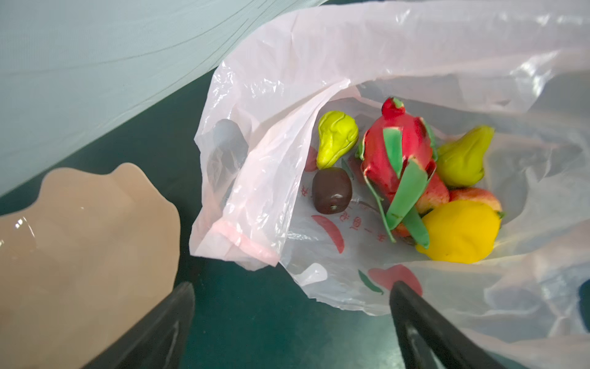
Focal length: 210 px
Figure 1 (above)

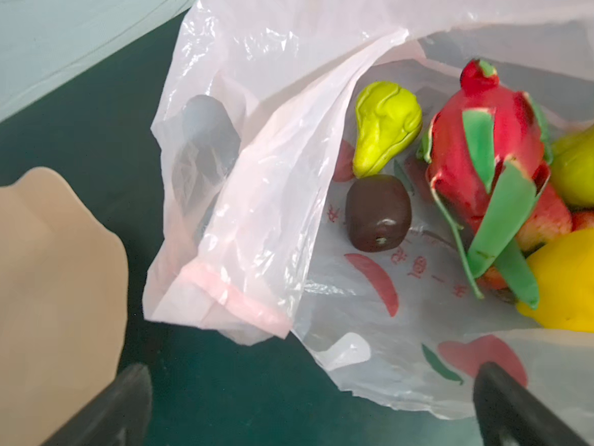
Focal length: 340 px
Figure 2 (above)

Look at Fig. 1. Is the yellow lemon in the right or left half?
right

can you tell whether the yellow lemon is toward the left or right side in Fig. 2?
right

